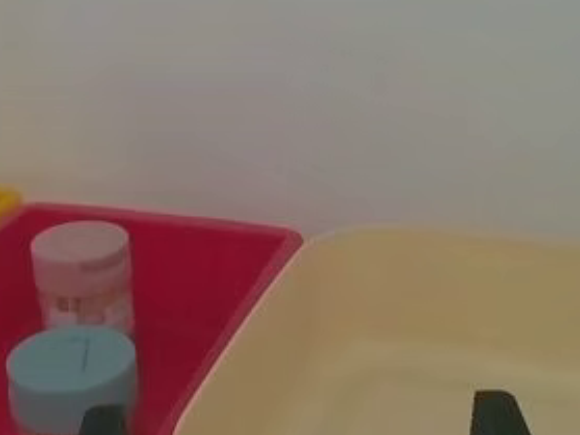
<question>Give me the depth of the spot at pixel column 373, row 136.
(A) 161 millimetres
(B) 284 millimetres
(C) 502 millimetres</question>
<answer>C</answer>
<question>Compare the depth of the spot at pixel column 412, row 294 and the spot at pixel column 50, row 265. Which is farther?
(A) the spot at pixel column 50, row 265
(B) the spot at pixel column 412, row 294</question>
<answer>B</answer>
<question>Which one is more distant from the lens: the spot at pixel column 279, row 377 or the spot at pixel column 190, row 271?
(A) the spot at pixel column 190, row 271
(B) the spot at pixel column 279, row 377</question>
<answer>A</answer>
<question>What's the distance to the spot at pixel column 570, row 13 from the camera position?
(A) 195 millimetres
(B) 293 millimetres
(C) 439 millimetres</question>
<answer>C</answer>
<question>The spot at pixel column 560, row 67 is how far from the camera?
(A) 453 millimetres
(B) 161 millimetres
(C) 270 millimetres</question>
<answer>A</answer>
